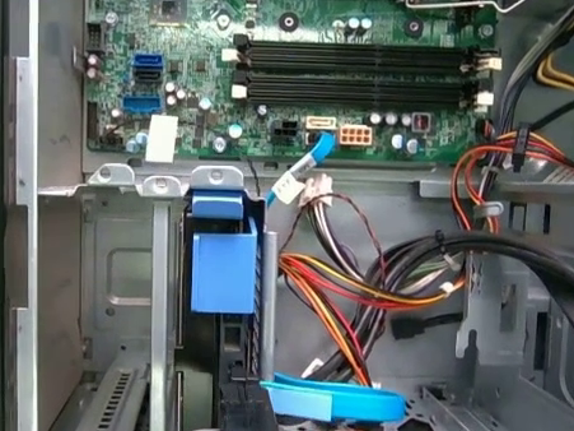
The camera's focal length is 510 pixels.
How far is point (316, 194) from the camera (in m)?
0.306
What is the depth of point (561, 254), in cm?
24.2
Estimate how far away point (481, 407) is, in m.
0.312
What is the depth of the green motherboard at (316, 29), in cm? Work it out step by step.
Real size ≈ 24.4 cm
Endpoints: (87, 26), (495, 32)
Apparent size = sqrt((495 - 87)^2 + (32 - 26)^2) = 408 px
Depth = focal length * real size / apparent size = 510 * 24.4 / 408 = 30.5 cm
